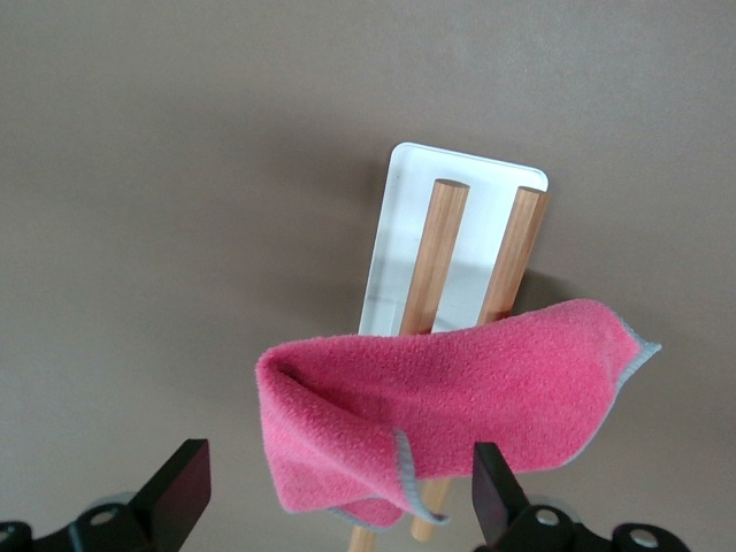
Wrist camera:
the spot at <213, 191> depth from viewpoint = 33.0 cm.
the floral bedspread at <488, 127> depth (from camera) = No floral bedspread in view.
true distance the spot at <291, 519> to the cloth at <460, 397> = 33.5 cm.
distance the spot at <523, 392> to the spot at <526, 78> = 19.1 cm.
